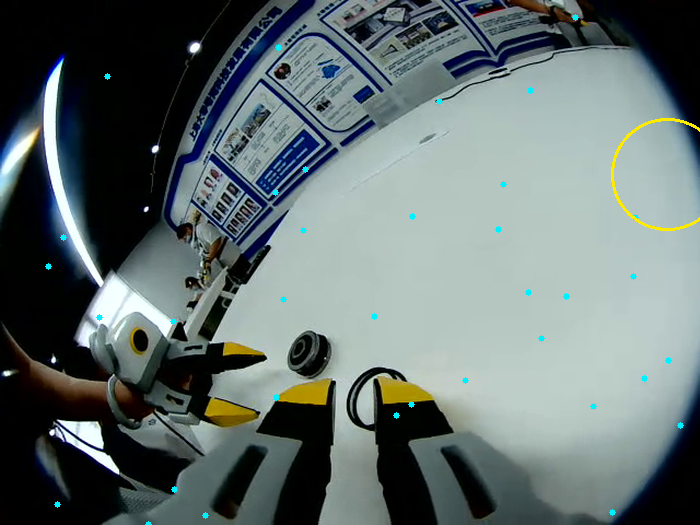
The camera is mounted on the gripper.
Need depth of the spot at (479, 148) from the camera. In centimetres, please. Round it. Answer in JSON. {"answer_cm": 25}
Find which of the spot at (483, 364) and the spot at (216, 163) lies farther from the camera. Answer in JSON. {"answer": "spot at (216, 163)"}
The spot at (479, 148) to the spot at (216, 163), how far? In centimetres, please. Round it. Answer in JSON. {"answer_cm": 319}
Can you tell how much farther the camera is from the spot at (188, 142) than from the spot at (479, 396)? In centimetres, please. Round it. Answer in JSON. {"answer_cm": 209}
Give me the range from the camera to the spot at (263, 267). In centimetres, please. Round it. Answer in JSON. {"answer_cm": 63}
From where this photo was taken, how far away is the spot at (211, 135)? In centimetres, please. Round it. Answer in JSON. {"answer_cm": 210}
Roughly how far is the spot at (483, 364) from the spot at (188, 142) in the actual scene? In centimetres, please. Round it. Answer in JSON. {"answer_cm": 360}
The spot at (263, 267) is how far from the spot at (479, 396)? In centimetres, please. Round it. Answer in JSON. {"answer_cm": 64}
